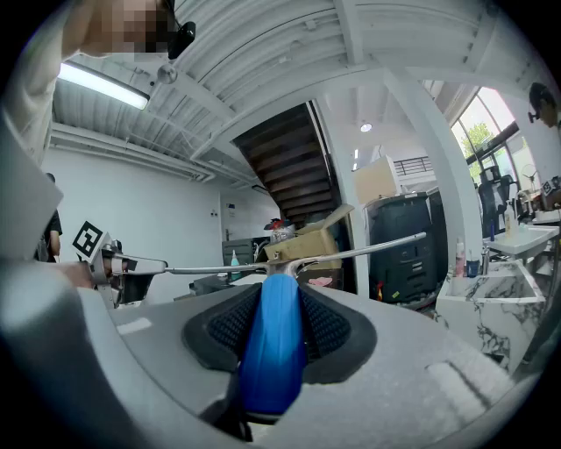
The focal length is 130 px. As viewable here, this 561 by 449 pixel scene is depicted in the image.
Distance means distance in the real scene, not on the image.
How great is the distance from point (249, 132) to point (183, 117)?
100.5 centimetres

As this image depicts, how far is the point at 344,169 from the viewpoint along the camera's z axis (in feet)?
3.500

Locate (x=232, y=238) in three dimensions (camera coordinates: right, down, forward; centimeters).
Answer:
(-122.1, 44.4, 322.0)

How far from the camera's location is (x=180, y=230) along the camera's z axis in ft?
7.105

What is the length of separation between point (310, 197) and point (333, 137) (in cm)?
167.4

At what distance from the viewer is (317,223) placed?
141.4cm

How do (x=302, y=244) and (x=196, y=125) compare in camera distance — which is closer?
(x=302, y=244)

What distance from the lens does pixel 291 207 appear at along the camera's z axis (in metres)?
2.973

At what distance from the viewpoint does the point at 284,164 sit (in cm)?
224.0

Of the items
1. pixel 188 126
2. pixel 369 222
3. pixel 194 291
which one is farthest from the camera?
pixel 188 126

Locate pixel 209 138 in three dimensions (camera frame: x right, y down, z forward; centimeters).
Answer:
(-104.0, -120.7, 162.1)

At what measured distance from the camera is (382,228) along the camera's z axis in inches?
38.20

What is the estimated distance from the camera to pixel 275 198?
2860mm

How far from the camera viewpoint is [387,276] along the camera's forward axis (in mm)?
897

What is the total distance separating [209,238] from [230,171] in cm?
152.2

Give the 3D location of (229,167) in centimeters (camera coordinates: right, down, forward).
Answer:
(-105.4, -110.6, 248.6)

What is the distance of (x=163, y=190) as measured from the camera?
1.970 meters

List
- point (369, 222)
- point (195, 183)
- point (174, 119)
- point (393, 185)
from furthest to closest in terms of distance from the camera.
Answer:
point (195, 183) → point (393, 185) → point (174, 119) → point (369, 222)

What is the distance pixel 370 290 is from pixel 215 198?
131.62 inches

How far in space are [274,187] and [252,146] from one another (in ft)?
2.941

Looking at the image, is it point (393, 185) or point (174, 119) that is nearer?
point (174, 119)

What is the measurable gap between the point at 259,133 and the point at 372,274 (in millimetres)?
2277

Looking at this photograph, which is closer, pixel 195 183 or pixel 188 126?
pixel 188 126
